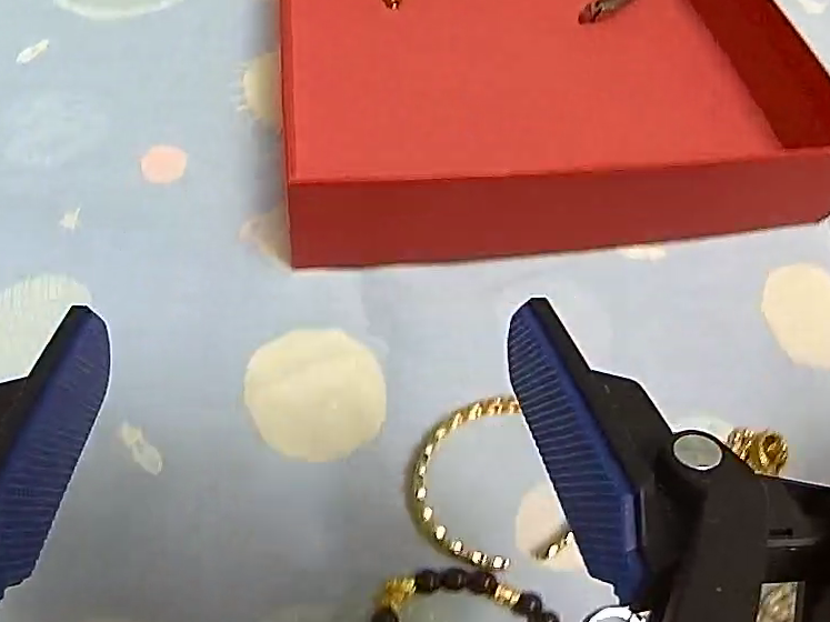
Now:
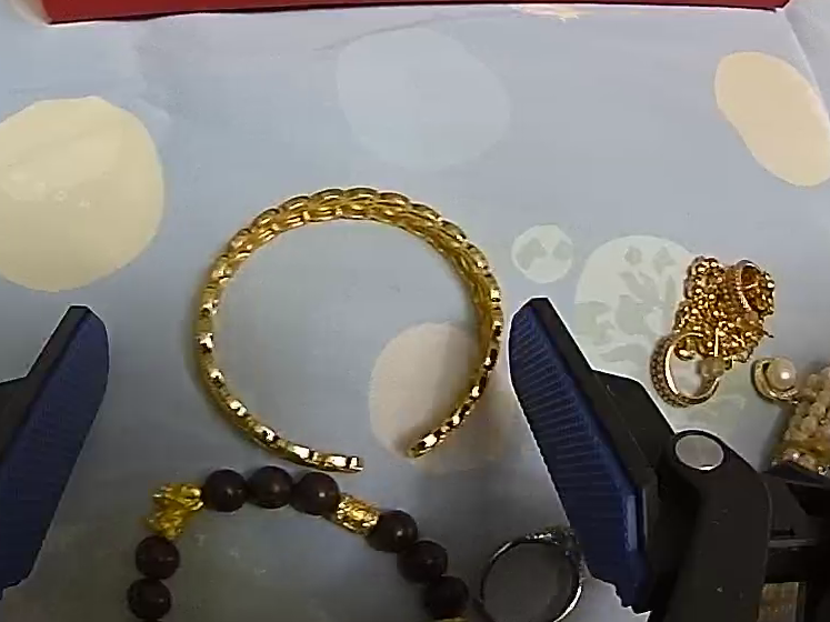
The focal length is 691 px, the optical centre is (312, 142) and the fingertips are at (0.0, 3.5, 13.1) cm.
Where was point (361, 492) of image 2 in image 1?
[509, 581]
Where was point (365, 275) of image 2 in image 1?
[516, 450]
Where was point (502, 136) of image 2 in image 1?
[607, 353]
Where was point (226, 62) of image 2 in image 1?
[425, 308]
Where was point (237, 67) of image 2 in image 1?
[432, 312]
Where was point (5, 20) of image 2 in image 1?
[258, 265]
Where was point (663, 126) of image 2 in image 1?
[720, 335]
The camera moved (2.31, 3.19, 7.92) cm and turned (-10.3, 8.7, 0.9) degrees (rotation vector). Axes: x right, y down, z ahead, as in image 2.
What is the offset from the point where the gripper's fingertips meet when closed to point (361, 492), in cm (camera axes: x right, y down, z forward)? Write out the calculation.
In image 1: (509, 581)
Lens distortion: too large to triangulate
Estimated depth ≈ 11.3 cm
Right of the camera ≈ 0.9 cm
Down from the camera ≈ 6.3 cm
From the fingertips = (right, down, depth) - fingertips = (0.9, 6.3, 11.3) - (0.0, 3.5, 13.1) = (0.9, 2.8, -1.8) cm
Between the fingers? no
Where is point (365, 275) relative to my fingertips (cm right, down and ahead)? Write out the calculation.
In image 1: (516, 450)
Lens distortion: too large to triangulate
Estimated depth ≈ 13.7 cm
Right of the camera = (x - centre x) × depth / focal length = (365 - 312) × 13.7 / 691 = 1.1 cm
Down from the camera = (y - centre y) × depth / focal length = (275 - 142) × 13.7 / 691 = 2.6 cm
From the fingertips = (right, down, depth) - fingertips = (1.1, 2.6, 13.7) - (0.0, 3.5, 13.1) = (1.1, -0.9, 0.6) cm
Between the fingers? maybe
